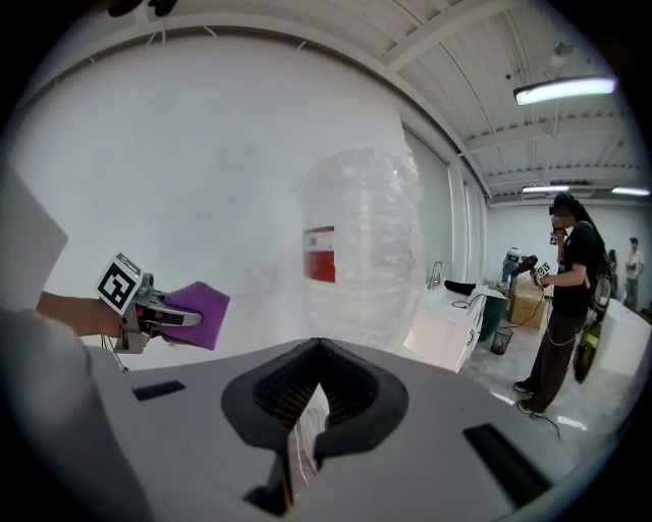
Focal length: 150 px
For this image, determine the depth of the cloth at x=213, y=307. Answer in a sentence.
The camera is 253 mm from the cloth at x=213, y=307.

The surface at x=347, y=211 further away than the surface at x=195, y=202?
No.

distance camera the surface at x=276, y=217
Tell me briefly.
About 628 mm from the camera.

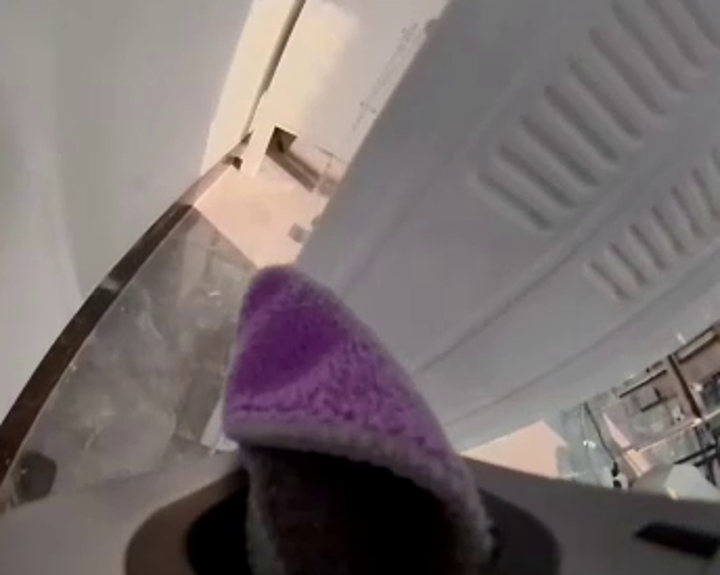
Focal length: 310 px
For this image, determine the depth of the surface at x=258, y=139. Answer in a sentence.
The camera is 892 mm from the surface at x=258, y=139.

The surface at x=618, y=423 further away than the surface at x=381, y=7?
Yes.

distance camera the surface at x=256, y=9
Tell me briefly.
About 449 mm from the camera.

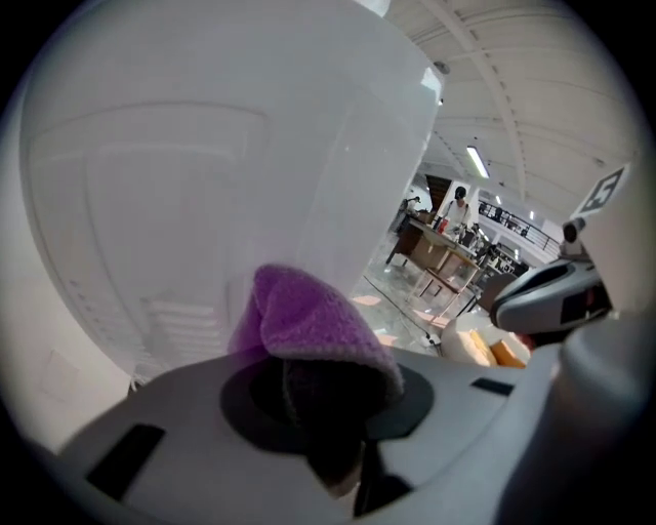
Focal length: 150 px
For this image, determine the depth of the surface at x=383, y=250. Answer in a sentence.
The camera is 2729 mm from the surface at x=383, y=250.

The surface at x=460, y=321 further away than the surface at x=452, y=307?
No.

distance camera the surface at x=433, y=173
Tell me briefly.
About 4293 mm from the camera.

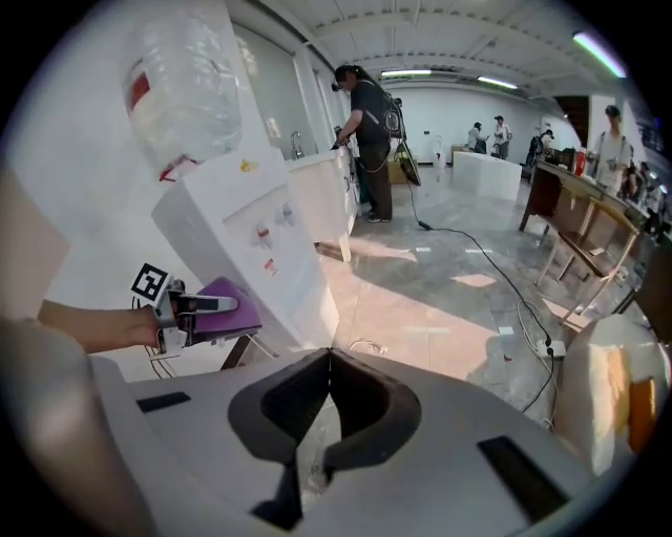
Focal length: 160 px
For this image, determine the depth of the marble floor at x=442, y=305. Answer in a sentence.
The camera is 772 mm from the marble floor at x=442, y=305.

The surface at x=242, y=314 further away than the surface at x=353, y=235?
No.

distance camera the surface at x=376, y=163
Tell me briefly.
About 1226 mm from the camera.

